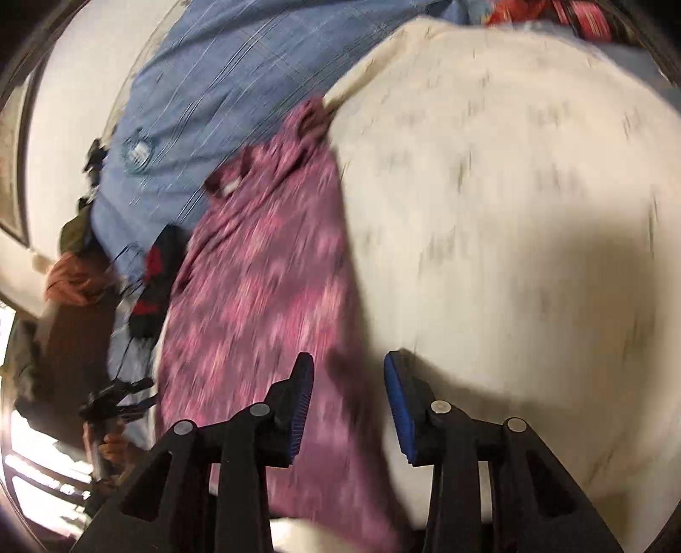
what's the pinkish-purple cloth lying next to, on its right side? It's lying next to a cream cloth with small dark marks.
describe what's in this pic A wrist-camera view shows black gripper fingers over patterned fabrics in pink-purple, cream and blue, with a second gripper-like device and some clutter at the left.
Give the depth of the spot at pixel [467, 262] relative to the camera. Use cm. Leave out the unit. 9.8
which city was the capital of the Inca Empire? Cusco was the capital of the Inca Empire.
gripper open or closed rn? open
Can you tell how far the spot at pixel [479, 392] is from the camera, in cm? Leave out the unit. 8.1
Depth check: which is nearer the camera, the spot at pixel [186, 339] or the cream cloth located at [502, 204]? cream cloth located at [502, 204]
